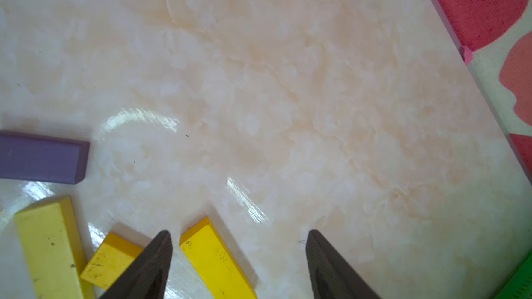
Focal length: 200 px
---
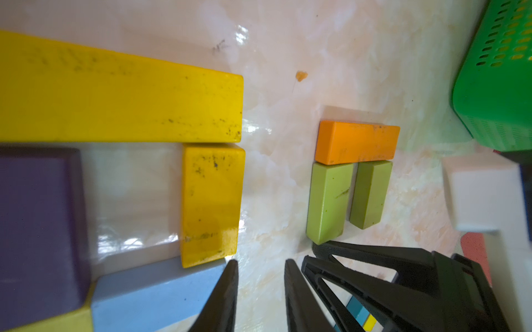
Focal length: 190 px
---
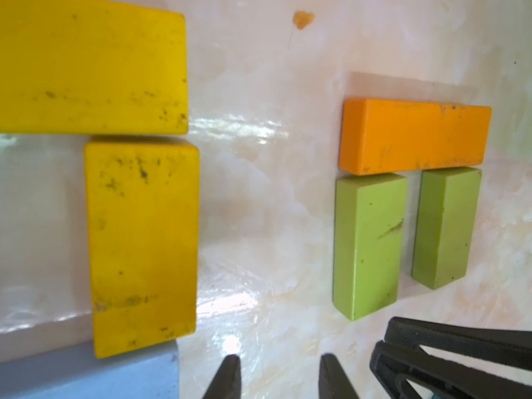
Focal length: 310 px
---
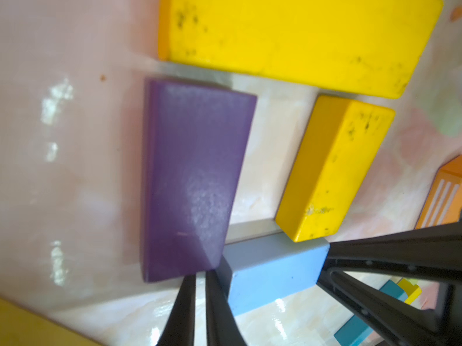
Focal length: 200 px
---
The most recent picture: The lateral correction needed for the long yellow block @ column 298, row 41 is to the right.
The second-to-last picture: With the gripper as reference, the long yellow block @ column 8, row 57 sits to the left.
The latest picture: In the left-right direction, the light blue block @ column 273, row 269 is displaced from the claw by 32 mm to the right.
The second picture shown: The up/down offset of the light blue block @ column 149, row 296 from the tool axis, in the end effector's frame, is 6 mm down.
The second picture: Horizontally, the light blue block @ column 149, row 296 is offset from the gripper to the left.
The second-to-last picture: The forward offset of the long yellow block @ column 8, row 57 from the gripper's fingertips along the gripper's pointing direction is 10 mm.
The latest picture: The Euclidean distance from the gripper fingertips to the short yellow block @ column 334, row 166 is 75 mm.
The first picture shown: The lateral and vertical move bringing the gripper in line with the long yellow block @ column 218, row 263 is 20 mm to the left and 90 mm down.
